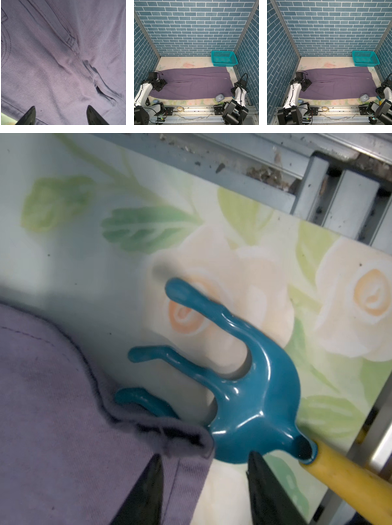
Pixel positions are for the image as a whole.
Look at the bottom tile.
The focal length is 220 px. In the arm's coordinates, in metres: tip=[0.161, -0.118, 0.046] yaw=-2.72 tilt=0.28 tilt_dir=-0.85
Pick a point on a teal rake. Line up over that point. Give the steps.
Teal rake: pixel (254, 401)
Where the gripper would land: (205, 414)
Offset right in the image ≈ 0.027 m
Offset up in the image ≈ 0.012 m
Image right, in the arm's axes = (cos(yaw), sin(yaw)) = (cos(-2.72), sin(-2.72)) = (-0.912, -0.409)
Image up, in the arm's axes = (-sin(yaw), cos(yaw)) = (0.409, -0.912)
Move = offset right × image right + offset up × image up = 0.027 × (-0.912, -0.409) + 0.012 × (0.409, -0.912) = (-0.020, -0.022) m
New position = tip + move = (0.161, -0.118) + (-0.020, -0.022) = (0.141, -0.140) m
Distance to move = √((-0.020)² + (-0.022)²) = 0.030 m
Lined up to begin with (within 0.02 m)? 0.030 ≥ 0.02, so no
